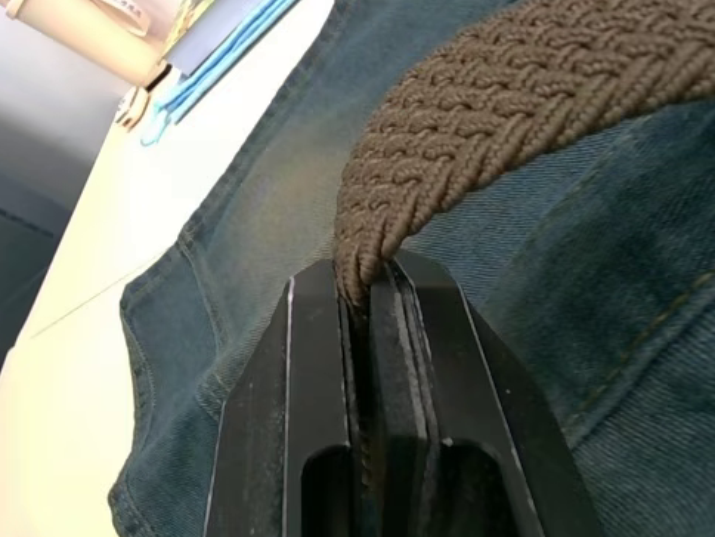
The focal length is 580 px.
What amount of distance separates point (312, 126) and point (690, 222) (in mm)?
232

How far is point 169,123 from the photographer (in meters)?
0.573

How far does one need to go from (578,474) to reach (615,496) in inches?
2.30

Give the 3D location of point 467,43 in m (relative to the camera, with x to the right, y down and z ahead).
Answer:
(0.014, -0.029, 0.075)

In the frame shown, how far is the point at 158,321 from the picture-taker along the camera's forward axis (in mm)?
350

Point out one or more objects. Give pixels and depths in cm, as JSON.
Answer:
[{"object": "belt", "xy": [560, 53], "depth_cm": 7.0}]

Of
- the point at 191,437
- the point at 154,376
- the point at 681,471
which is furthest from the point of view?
the point at 154,376

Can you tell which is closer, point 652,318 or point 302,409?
point 302,409

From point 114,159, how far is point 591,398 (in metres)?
0.697

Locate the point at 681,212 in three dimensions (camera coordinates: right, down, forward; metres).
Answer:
(0.060, -0.011, 0.109)

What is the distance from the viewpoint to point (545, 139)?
69 mm

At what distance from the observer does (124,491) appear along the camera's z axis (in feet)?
0.847

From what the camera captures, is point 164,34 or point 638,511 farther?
point 164,34

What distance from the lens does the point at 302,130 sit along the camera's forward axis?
0.319m

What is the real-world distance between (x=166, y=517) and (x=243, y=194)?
0.591 ft

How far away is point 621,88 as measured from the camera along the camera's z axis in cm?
6.7

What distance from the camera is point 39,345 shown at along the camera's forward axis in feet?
1.879

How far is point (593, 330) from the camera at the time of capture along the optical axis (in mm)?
120
